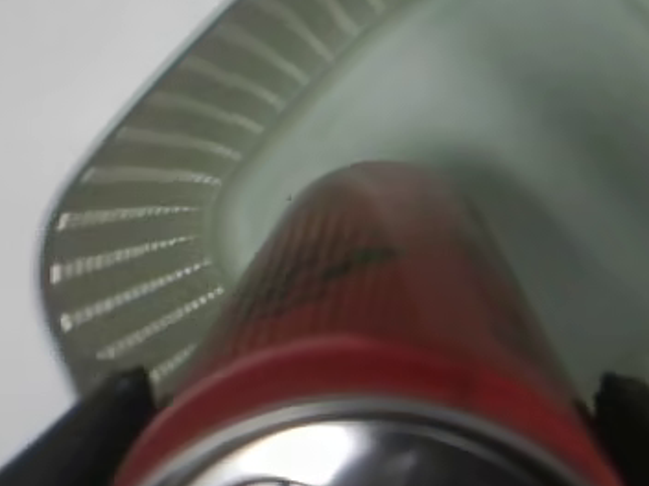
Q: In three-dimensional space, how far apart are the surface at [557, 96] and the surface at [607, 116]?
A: approx 1.5 centimeters
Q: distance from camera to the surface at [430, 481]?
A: I'd say 8.1 centimeters.
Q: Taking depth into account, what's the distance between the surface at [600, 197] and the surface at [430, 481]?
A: Roughly 19.5 centimeters.
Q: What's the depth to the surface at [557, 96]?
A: It's about 25.9 centimeters away.
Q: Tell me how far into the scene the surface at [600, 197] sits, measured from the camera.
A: It's about 25.9 centimeters away.
